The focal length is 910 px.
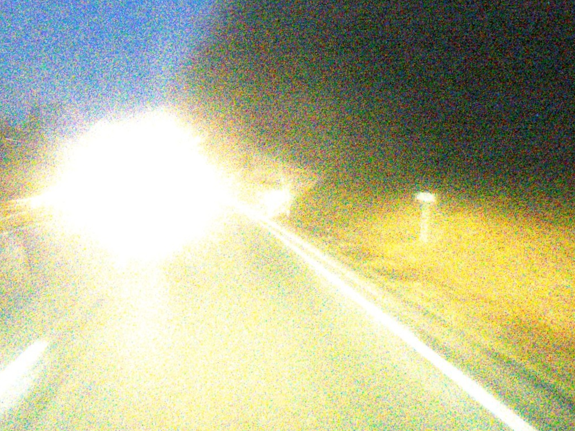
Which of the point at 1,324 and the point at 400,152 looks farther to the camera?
the point at 400,152

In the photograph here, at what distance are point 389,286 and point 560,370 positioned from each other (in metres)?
5.33

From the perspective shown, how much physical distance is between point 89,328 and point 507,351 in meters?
3.85

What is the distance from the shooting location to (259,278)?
1371 centimetres

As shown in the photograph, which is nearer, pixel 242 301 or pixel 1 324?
pixel 1 324

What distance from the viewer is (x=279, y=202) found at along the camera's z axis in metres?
39.0

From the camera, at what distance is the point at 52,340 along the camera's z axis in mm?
8047

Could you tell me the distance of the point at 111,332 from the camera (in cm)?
881

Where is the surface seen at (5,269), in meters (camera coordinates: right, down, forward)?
(-4.48, 0.81, 14.28)

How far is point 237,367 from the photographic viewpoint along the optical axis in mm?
7284

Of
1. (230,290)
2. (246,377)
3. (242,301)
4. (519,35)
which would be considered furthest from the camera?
(519,35)

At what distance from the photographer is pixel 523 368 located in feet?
23.7

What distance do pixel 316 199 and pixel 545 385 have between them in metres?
30.3

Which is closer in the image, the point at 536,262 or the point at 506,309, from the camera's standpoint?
the point at 506,309

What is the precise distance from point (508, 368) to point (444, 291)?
13.5ft

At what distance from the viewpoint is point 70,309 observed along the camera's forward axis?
33.1 feet

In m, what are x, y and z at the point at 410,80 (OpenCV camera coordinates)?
(4.24, -4.48, 31.56)

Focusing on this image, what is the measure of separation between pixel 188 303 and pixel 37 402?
449 cm

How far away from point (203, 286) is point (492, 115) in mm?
11373

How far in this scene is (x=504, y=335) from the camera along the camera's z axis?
334 inches

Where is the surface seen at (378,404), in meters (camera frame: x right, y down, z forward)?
(0.62, 1.22, 6.29)

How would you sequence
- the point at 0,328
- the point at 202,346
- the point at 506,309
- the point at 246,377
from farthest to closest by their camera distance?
the point at 506,309 > the point at 0,328 > the point at 202,346 > the point at 246,377

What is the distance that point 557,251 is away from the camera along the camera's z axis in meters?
11.3
